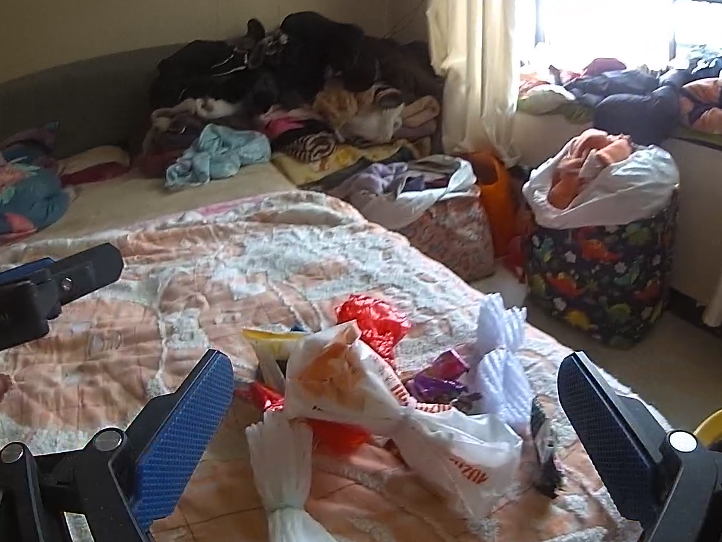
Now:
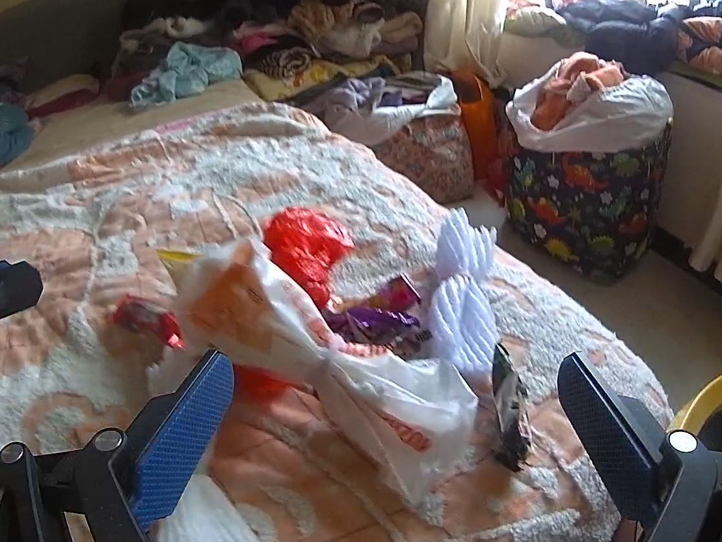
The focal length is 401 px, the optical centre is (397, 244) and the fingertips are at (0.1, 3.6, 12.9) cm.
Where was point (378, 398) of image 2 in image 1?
[448, 442]
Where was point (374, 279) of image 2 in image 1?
[425, 354]
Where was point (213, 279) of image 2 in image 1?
[317, 355]
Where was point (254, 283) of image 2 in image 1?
[352, 358]
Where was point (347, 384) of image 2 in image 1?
[423, 433]
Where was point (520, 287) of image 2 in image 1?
[547, 355]
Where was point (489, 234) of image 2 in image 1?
[520, 313]
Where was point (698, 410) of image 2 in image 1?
[703, 434]
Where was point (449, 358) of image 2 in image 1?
[496, 413]
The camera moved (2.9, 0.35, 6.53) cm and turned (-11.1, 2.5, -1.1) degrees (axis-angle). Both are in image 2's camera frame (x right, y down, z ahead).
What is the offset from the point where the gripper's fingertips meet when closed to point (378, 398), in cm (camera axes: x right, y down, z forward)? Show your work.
Match in image 1: (448, 442)
Lens distortion: too large to triangulate
Depth by eye ≈ 18.4 cm
Right of the camera ≈ -0.9 cm
Down from the camera ≈ 7.4 cm
From the fingertips = (right, down, depth) − fingertips = (-0.9, 7.4, 18.4) − (0.1, 3.6, 12.9) = (-1.0, 3.8, 5.5) cm
Is that point where the fingertips would close? no
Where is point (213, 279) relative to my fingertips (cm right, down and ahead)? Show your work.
Match in image 1: (317, 355)
Lens distortion: too large to triangulate
Depth by eye ≈ 18.0 cm
Right of the camera ≈ -9.0 cm
Down from the camera ≈ 1.7 cm
From the fingertips = (right, down, depth) − fingertips = (-9.0, 1.7, 18.0) − (0.1, 3.6, 12.9) = (-9.1, -1.9, 5.1) cm
Is that point where the fingertips would close? no
